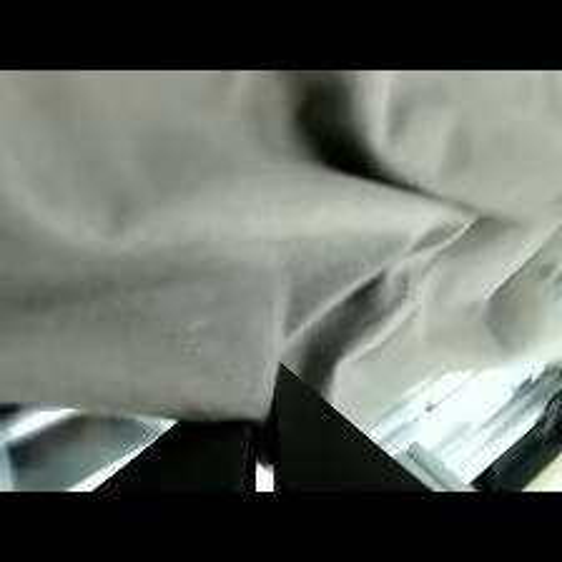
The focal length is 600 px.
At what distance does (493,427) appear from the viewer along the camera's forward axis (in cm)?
49.7

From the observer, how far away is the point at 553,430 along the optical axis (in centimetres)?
58.5

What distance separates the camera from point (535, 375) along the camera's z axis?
1.678 feet
